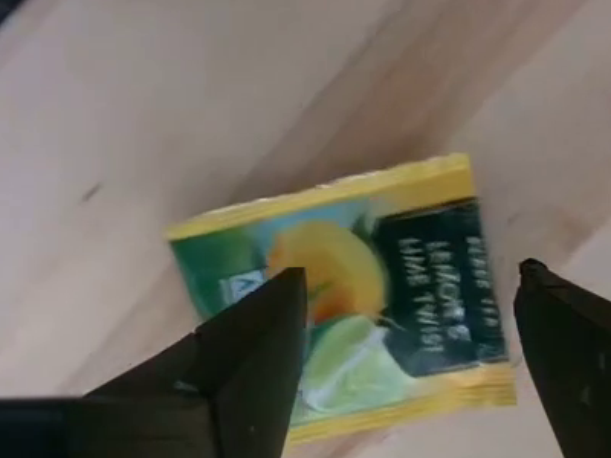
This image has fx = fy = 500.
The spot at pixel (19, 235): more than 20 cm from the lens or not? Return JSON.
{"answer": false}

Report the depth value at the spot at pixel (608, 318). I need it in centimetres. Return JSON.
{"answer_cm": 7.3}

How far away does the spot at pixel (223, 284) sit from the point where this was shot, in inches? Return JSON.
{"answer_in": 5.0}

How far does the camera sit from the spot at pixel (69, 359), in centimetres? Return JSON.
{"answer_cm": 14.3}

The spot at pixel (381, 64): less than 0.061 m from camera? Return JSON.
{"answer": false}

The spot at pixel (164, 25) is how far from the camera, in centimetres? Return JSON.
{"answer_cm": 12.5}

